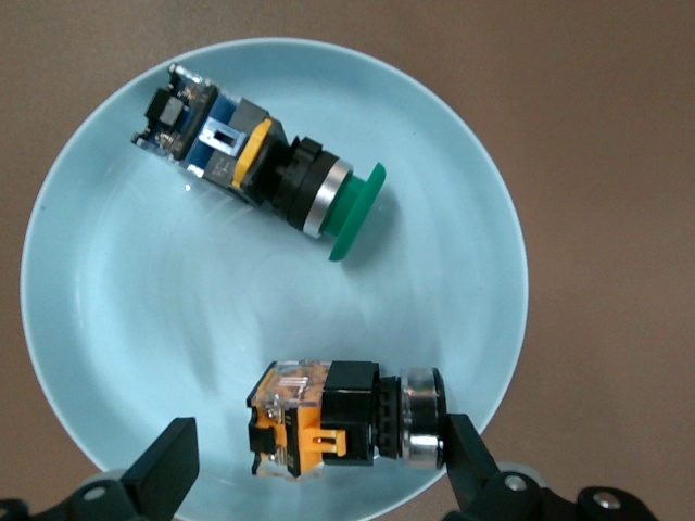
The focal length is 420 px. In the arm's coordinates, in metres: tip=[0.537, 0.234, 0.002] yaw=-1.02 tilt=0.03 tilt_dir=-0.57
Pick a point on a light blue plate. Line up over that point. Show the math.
Light blue plate: at (165, 288)
Spot straight below the gripper: (324, 424)
Gap right in the image ≈ -0.063 m
Gap up in the image ≈ 0.054 m
Image right, in the arm's axes = (cos(yaw), sin(yaw)) = (cos(-1.02), sin(-1.02)) = (0.523, -0.852)
Image up, in the arm's axes = (-sin(yaw), cos(yaw)) = (0.852, 0.523)
Move = gap right × image right + gap up × image up = -0.063 × (0.523, -0.852) + 0.054 × (0.852, 0.523) = (0.013, 0.082) m
Goal = tip + move = (0.537, 0.234) + (0.013, 0.082) = (0.550, 0.316) m
Length of the move = √(0.013² + 0.082²) = 0.083 m
Lined up already (within 0.02 m)? 0.083 ≥ 0.02, so no
